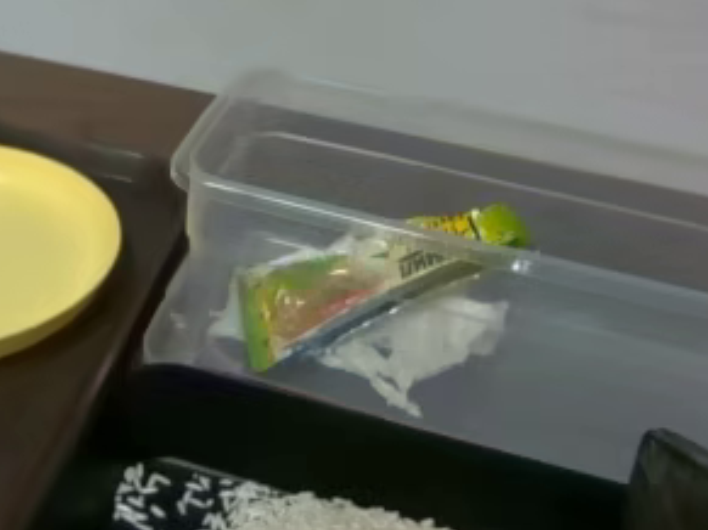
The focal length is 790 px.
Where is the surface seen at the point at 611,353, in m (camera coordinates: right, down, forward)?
(0.112, 0.039, 0.379)

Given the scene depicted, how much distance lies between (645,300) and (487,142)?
0.358 ft

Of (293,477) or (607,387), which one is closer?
(293,477)

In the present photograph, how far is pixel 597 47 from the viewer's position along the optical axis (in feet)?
1.849

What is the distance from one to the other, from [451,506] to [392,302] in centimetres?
9.0

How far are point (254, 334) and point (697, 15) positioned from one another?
0.383m

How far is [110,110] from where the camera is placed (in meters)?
0.547

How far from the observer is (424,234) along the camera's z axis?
328 millimetres

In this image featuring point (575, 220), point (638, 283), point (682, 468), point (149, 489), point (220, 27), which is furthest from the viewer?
point (220, 27)

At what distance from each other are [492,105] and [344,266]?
28.8 centimetres

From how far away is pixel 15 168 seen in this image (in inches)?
16.93

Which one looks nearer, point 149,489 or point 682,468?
point 682,468

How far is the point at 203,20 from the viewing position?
577 mm

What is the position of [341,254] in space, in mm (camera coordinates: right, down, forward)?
(-7, -5, 346)

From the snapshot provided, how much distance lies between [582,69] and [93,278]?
377 mm

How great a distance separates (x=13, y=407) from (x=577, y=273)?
0.231 metres

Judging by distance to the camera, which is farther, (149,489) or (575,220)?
(575,220)

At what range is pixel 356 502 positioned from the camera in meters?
0.304

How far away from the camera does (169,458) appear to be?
299mm

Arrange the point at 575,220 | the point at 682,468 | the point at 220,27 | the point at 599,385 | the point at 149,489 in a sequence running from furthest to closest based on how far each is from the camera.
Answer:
1. the point at 220,27
2. the point at 575,220
3. the point at 599,385
4. the point at 149,489
5. the point at 682,468

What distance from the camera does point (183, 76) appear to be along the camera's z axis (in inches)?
23.67

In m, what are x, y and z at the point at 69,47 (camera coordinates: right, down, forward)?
(-0.227, -0.174, 0.596)

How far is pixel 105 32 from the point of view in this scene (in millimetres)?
587
